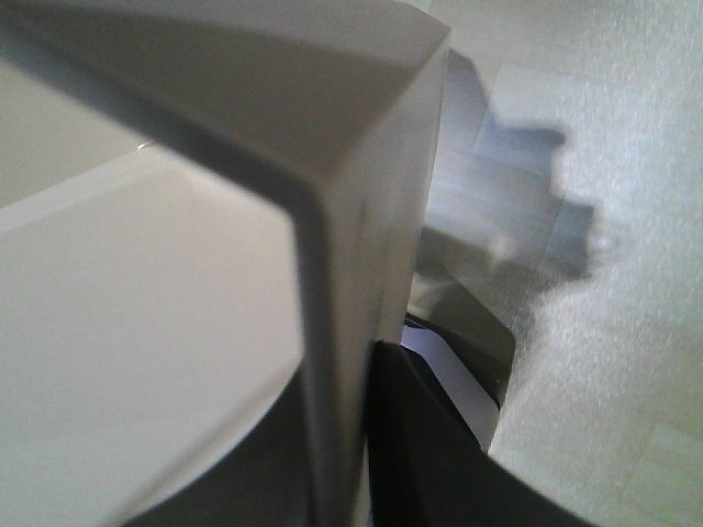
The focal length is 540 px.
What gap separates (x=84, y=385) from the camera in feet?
0.870

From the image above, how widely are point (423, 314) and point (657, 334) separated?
329mm

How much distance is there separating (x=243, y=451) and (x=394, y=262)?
0.083 m

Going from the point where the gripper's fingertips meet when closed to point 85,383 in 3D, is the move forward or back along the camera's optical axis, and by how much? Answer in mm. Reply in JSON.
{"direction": "forward", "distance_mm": 146}

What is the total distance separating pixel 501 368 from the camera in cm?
84.0

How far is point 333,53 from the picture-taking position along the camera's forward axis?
0.115m

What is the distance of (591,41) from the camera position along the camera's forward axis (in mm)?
721

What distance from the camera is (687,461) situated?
740 mm

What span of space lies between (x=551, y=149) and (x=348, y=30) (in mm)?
688

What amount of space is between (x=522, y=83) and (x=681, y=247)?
0.986ft

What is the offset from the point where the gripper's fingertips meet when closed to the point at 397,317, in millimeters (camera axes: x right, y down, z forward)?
(15, -5, 70)

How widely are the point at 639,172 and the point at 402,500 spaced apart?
759 millimetres

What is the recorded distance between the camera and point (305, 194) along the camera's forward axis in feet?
0.215

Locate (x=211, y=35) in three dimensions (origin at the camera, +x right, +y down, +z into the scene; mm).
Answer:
(-25, -38, 98)

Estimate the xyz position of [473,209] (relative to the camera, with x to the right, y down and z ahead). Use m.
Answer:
(0.181, -0.055, 0.821)

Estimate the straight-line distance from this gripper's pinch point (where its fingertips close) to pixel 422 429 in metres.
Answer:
0.040

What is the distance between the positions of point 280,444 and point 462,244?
78.0 cm

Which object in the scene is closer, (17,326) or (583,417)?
(17,326)

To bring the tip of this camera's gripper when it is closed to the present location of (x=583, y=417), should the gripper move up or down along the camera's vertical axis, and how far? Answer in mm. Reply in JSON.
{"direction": "down", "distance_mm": 215}

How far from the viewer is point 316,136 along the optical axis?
0.076 metres

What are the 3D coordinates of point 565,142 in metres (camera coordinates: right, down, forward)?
(0.291, -0.143, 0.755)

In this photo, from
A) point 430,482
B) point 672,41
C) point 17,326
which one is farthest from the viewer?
point 672,41

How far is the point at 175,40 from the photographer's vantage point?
9.0cm

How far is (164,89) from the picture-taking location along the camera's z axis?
0.077 metres

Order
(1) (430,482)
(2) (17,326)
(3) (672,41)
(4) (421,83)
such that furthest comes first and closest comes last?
(3) (672,41) → (2) (17,326) → (4) (421,83) → (1) (430,482)

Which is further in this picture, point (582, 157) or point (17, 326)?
point (582, 157)
